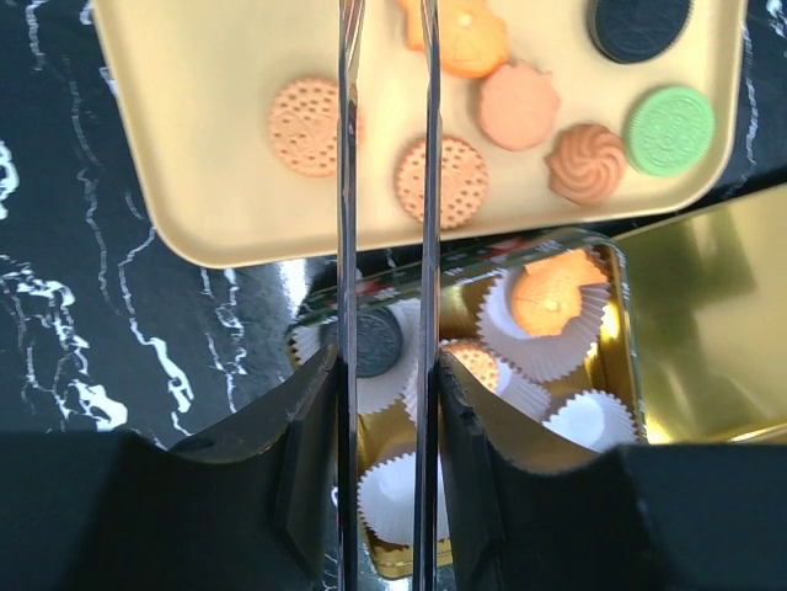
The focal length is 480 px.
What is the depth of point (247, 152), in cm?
25.3
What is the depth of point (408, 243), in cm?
26.1
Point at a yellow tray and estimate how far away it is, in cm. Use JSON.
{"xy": [201, 67], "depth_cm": 24.0}
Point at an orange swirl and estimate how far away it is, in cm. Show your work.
Pixel: (585, 163)
Endpoints: (568, 199), (604, 127)
Span in the image = sqrt((604 - 568)**2 + (199 - 127)**2) = 80 px
Physical span ~ 4.0 cm
Distance from the camera = focal length * physical span / span in the image = 480 * 4.0 / 80 = 24.0 cm
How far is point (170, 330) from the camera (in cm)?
28.8
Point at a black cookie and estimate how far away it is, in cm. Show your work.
Pixel: (632, 31)
Endpoints: (590, 32), (681, 32)
Span in the image = 681 - 590 = 91 px
Physical span ~ 4.4 cm
Distance from the camera = focal length * physical span / span in the image = 480 * 4.4 / 91 = 23.2 cm
